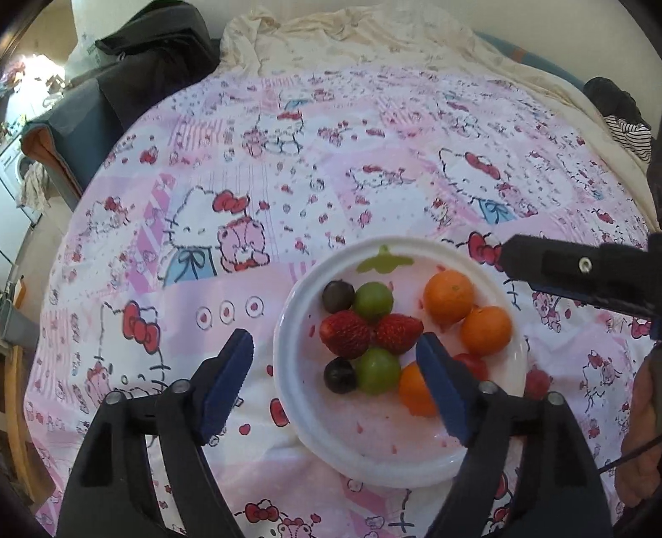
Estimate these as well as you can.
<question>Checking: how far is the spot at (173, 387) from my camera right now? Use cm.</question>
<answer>That's 6.9 cm.</answer>
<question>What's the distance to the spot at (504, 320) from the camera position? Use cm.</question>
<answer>Maybe 16.2 cm.</answer>
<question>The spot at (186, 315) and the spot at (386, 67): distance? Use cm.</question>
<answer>It's about 80.0 cm.</answer>
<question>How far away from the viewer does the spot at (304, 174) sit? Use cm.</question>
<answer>The depth is 28.3 cm.</answer>
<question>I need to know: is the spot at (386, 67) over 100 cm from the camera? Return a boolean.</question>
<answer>False</answer>
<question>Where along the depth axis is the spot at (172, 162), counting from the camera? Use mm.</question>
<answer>I'd estimate 273 mm.</answer>
